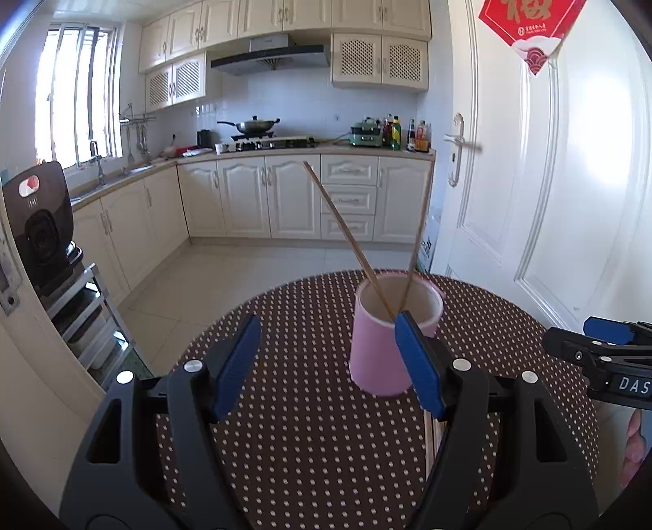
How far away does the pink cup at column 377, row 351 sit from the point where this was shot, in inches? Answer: 8.2
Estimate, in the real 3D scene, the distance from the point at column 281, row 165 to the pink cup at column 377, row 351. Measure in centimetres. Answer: 169.0
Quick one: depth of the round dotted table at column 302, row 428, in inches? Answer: 7.9
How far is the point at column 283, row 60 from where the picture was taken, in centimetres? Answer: 148.0
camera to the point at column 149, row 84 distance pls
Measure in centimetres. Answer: 153.5
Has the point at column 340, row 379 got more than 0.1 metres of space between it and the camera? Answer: yep
